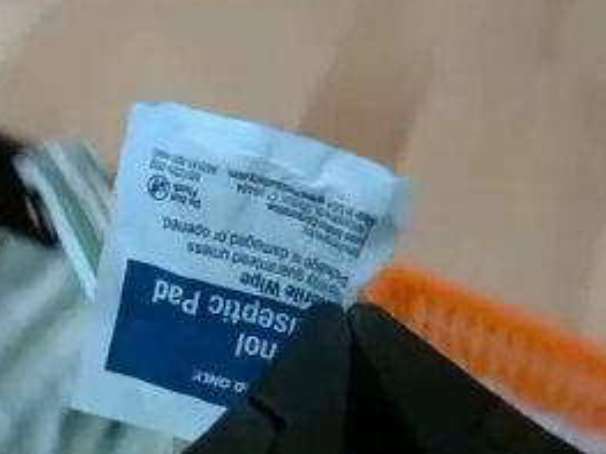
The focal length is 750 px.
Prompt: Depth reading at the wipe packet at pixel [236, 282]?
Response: 12.5 cm.

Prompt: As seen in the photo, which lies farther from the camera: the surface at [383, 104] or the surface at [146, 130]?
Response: The surface at [383, 104].

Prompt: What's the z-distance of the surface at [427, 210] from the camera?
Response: 32.3 cm.

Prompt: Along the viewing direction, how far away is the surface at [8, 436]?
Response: 24.9 cm.

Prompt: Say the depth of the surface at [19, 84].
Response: 33.0 cm.

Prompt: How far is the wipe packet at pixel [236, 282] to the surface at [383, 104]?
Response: 23.5 cm.

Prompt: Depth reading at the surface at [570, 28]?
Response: 37.8 cm.

